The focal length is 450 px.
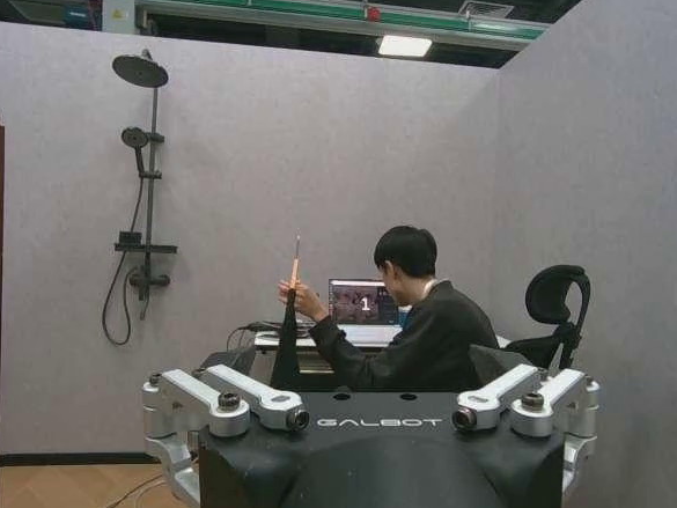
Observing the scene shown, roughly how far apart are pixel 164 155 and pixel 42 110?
0.632 metres

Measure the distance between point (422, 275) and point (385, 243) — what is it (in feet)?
0.531

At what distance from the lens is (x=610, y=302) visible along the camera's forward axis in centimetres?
159.9

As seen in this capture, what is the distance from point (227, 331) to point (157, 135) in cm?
105.7

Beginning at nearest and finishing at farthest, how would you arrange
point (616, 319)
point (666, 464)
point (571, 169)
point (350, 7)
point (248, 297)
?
1. point (666, 464)
2. point (616, 319)
3. point (571, 169)
4. point (248, 297)
5. point (350, 7)

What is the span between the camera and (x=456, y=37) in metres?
4.236

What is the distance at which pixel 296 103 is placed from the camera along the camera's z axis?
239.9cm

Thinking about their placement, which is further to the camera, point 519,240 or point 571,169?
point 519,240

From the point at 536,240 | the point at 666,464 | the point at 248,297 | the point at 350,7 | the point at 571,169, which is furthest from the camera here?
the point at 350,7

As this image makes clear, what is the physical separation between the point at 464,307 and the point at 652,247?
0.655 meters

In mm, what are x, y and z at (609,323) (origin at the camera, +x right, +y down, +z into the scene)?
(969, 248, 1602)

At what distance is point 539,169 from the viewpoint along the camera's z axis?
208.0cm

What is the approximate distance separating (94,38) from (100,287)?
1.259 meters

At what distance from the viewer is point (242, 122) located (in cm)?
236.9

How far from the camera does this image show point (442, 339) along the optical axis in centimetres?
130.9

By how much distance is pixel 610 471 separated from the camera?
1.573 metres

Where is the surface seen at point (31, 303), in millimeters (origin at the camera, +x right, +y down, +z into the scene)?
(-1536, 249, 2269)

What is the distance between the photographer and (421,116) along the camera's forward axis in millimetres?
2478

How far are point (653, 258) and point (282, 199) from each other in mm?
1651

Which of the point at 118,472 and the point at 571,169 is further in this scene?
the point at 118,472

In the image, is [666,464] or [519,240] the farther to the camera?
[519,240]

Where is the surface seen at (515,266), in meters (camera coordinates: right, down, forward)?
(0.892, 0.063, 2.269)

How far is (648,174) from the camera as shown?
1.446m
